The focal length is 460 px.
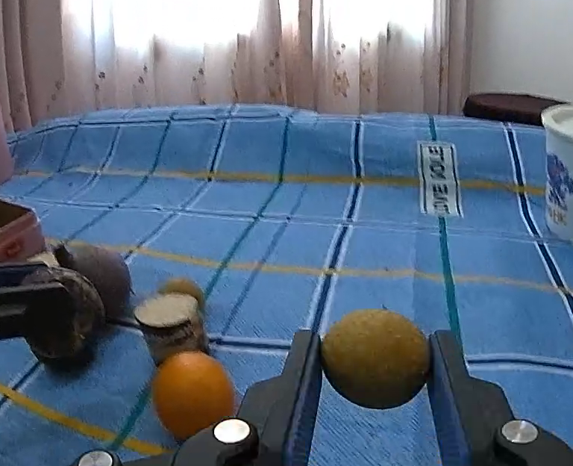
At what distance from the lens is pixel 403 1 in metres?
1.917

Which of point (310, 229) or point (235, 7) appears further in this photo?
point (235, 7)

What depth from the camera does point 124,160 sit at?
1.725 ft

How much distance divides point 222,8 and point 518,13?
166.8 cm

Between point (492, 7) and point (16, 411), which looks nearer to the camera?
point (16, 411)

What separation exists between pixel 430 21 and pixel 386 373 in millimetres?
2283

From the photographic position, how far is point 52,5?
0.996 metres

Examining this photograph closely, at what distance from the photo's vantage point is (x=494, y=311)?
24.2cm

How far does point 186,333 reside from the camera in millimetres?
219

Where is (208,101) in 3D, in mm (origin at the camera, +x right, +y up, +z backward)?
(-265, 426, -1451)

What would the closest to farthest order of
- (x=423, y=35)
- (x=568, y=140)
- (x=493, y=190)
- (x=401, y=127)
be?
(x=568, y=140) → (x=493, y=190) → (x=401, y=127) → (x=423, y=35)

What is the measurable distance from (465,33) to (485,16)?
230 mm

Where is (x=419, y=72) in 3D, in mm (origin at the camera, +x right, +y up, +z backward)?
(624, 781, -2050)

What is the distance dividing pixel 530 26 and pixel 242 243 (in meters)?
2.403

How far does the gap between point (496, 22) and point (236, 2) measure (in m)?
1.582

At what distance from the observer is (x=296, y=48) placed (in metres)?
1.544

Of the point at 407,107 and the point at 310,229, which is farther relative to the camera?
the point at 407,107

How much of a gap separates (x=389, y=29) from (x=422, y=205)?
1.825 m

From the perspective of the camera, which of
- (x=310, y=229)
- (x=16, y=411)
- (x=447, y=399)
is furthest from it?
(x=310, y=229)

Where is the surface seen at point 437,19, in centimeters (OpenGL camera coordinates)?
(72.2, 107.4, -202.5)

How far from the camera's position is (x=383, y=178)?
424mm

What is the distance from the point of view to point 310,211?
0.389 m

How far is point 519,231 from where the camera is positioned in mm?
337
